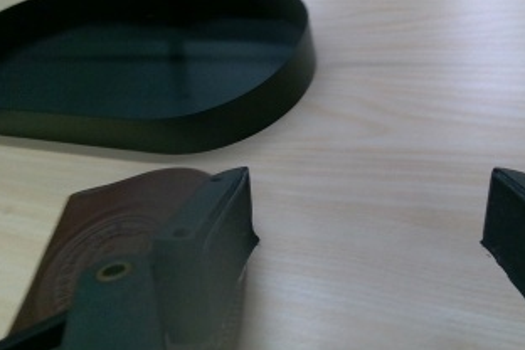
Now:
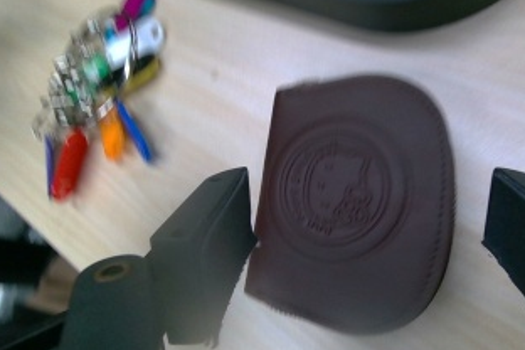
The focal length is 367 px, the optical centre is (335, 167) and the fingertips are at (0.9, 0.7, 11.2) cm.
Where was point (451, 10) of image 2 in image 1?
[239, 127]
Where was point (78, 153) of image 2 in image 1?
out of view
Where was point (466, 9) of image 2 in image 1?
[251, 129]
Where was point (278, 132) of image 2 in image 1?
[60, 231]
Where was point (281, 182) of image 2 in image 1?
[52, 275]
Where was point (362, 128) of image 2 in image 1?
[149, 209]
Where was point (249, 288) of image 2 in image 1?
out of view
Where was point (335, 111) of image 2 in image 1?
[125, 201]
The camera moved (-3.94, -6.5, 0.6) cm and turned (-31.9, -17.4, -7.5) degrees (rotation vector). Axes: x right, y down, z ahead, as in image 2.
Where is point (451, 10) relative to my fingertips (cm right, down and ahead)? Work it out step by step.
In image 1: (239, 127)
Lens distortion: small
With the camera's turn undone = (239, 127) rotated by (31.9, 17.4, 7.5) degrees = (369, -124)
Disparity in y = -124 - 10 = -134 px
Pixels from centre = -124 - 167 = -291 px
Depth = (focal length · move down - pixels from centre · move ahead) / disparity = (367 · (-6.5) - (-291) · 0.6) / (-134) = (-2385.5 - (-174.6)) / (-134) = -2210.9 / (-134) = 16.5 cm
Right of the camera = (x - centre x) · depth / focal length = (451 - 335) · 16.5 / 367 = 5.2 cm
Down from the camera = (y - centre y) · depth / focal length = (10 - 167) · 16.5 / 367 = -7.1 cm
From the fingertips = (right, down, depth) - fingertips = (5.2, -7.1, 16.5) - (0.9, 0.7, 11.2) = (4.3, -7.8, 5.3) cm
Would closing now pinch that exact spot? no
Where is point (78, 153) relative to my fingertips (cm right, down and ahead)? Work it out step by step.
In image 1: out of view, so can't triangulate
Estimated depth ≈ 24.0 cm
Right of the camera ≈ -17.0 cm
Down from the camera ≈ -0.9 cm
From the fingertips = (right, down, depth) - fingertips = (-17.0, -0.9, 24.0) - (0.9, 0.7, 11.2) = (-17.9, -1.6, 12.8) cm
Would closing now pinch that exact spot? no
